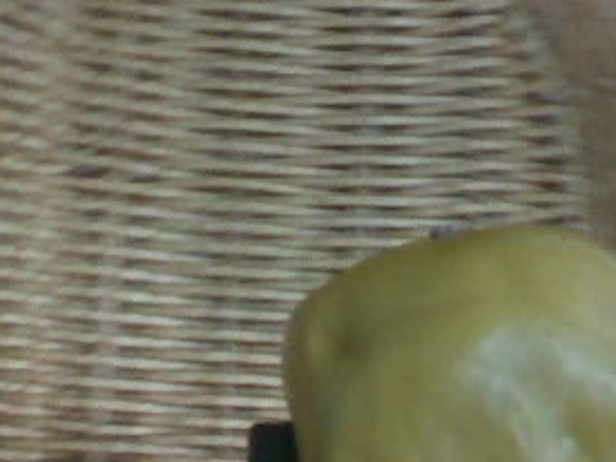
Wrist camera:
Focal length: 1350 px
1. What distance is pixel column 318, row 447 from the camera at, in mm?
Pixel column 318, row 447 sits about 156 mm away.
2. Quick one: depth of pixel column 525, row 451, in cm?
It's 14.7 cm away.
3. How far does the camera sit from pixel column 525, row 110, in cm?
32.7 cm from the camera.
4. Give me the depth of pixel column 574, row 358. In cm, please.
Depth: 15.2 cm.
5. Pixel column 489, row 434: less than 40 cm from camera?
Yep
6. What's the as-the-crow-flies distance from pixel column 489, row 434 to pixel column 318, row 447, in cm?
I get 2.1 cm.
